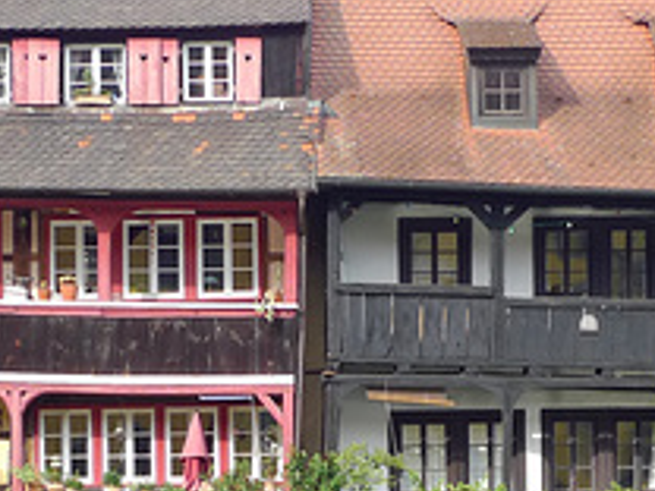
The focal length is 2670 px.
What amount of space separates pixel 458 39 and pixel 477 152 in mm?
2977

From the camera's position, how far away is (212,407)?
39.9 metres

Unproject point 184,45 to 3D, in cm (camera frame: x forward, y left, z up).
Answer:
(4051, 216, 302)

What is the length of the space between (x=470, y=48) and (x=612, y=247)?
3.67 meters

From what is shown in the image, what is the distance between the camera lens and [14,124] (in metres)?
40.0

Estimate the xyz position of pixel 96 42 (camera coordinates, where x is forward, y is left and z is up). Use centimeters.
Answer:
(4049, 348, 306)

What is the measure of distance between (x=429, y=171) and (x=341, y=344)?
2853mm

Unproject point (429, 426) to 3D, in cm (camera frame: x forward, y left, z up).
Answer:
(4008, -154, -272)

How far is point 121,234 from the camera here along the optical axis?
131ft

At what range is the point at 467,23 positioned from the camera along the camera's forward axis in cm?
4109

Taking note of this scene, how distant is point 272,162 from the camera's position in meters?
38.9

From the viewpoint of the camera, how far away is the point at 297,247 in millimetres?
39232

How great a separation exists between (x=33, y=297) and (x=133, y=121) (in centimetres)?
303

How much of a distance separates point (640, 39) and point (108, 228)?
29.3 ft

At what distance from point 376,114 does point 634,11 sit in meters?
5.01

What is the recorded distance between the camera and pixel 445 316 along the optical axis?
38.5 meters

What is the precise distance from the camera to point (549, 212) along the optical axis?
131ft

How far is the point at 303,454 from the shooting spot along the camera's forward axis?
37702 mm
